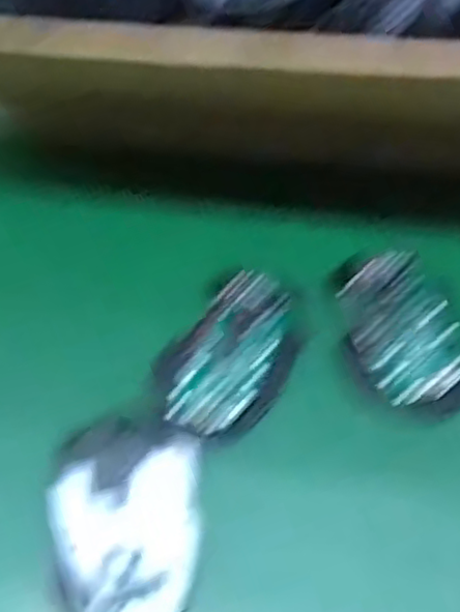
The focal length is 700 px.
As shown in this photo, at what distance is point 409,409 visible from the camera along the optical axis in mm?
381

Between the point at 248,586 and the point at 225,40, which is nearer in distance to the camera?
the point at 248,586

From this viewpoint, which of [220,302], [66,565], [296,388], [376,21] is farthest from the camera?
[376,21]

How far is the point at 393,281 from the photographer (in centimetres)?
41.9

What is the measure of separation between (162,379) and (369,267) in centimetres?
14.1

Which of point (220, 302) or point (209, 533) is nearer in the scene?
point (209, 533)

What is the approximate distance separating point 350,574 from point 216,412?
0.365 ft

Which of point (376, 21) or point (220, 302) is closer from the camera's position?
point (220, 302)

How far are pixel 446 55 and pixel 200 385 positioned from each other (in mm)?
217

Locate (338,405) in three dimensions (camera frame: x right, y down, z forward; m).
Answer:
(0.060, 0.055, 0.380)

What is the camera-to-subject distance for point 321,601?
32.0cm

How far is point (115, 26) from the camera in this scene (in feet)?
1.313

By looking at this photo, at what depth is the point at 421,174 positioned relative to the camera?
0.540 meters

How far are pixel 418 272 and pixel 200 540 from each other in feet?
0.672

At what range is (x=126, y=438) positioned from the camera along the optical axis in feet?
1.175

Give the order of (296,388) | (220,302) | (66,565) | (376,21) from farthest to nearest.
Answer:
(376,21) > (220,302) > (296,388) > (66,565)

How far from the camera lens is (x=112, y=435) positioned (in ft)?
1.162

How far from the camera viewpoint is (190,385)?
1.289 ft

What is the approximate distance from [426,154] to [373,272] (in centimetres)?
15.8

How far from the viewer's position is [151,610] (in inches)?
12.17

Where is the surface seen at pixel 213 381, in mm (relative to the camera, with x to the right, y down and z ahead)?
(-9, 43, 395)

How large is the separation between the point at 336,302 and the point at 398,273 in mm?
40

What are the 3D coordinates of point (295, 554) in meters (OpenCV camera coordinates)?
(0.032, 0.120, 0.328)
